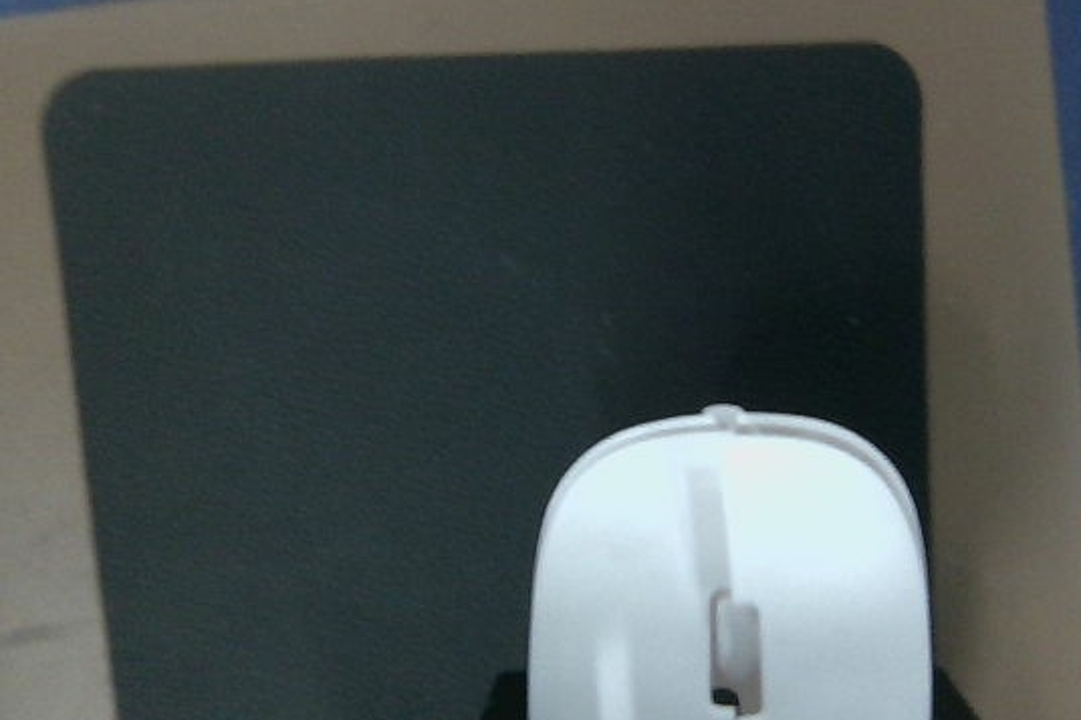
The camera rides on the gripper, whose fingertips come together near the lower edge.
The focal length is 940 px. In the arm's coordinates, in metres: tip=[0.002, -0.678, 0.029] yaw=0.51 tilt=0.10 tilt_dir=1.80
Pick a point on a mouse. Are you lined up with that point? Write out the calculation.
Mouse: at (729, 642)
Where the gripper would land: (718, 716)
Offset right in the image ≈ 0.000 m
Offset up in the image ≈ 0.022 m
Image right, in the arm's axes = (cos(yaw), sin(yaw)) = (cos(0.51), sin(0.51)) = (0.873, 0.488)
Image up, in the arm's axes = (-sin(yaw), cos(yaw)) = (-0.488, 0.873)
Move = offset right × image right + offset up × image up = 0.000 × (0.873, 0.488) + 0.022 × (-0.488, 0.873) = (-0.011, 0.019) m
New position = tip + move = (0.002, -0.678) + (-0.011, 0.019) = (-0.009, -0.659) m
Length of the move = √((-0.011)² + 0.019²) = 0.022 m
Lined up (within 0.02 m)? 0.022 ≥ 0.02, so no
